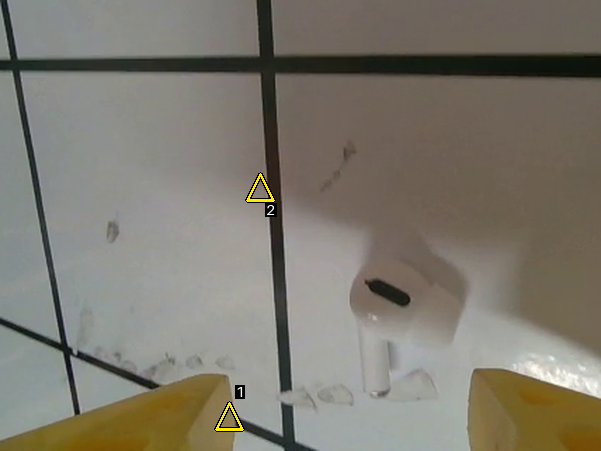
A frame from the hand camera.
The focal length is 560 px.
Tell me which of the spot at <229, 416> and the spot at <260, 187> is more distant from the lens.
spot at <260, 187>

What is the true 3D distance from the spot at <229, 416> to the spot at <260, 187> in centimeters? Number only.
5.6

